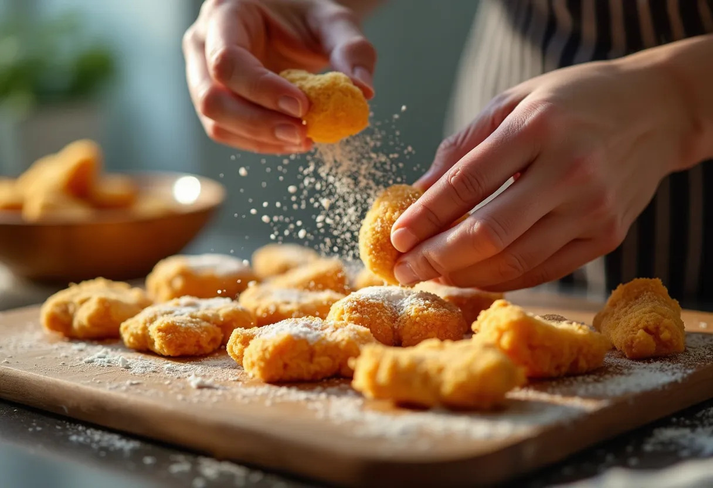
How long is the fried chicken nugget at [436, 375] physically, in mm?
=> Tip to tip, the fried chicken nugget at [436, 375] measures about 65 mm.
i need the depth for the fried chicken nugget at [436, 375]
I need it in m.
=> Along the camera's viewing axis, the fried chicken nugget at [436, 375] is 0.506 m out.
